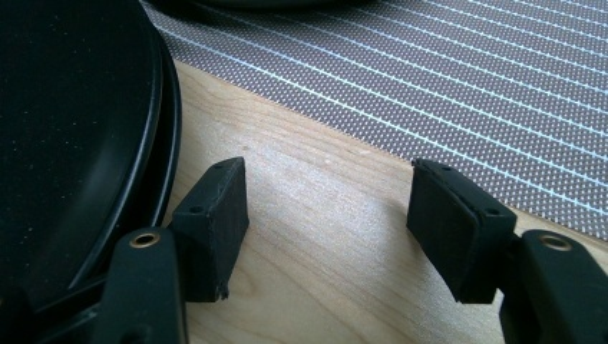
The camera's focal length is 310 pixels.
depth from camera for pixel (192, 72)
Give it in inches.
Approximately 5.5 inches

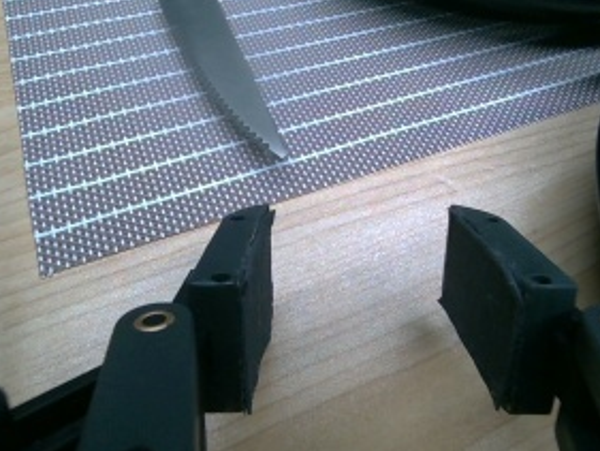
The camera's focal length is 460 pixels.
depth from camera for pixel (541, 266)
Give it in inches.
Approximately 2.8 inches

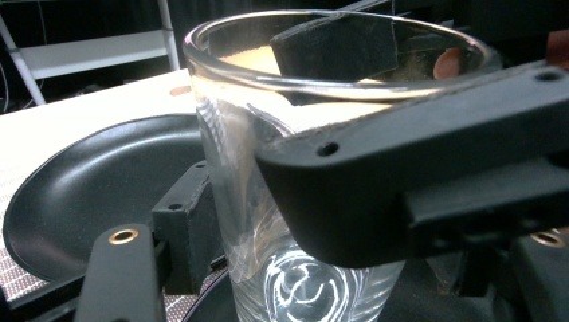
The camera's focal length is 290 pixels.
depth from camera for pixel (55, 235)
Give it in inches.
Approximately 8.2 inches

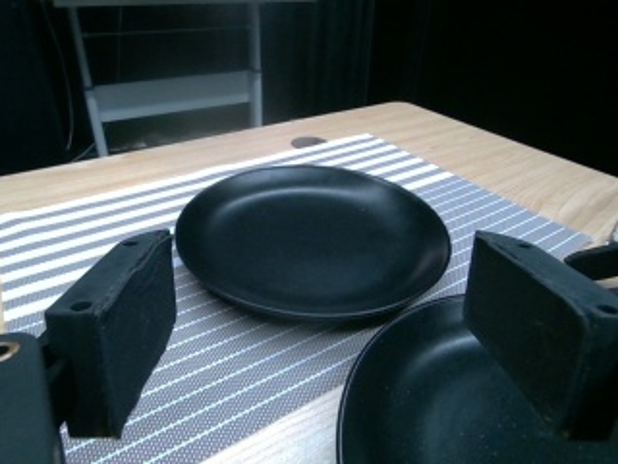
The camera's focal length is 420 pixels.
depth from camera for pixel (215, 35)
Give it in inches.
Approximately 75.9 inches

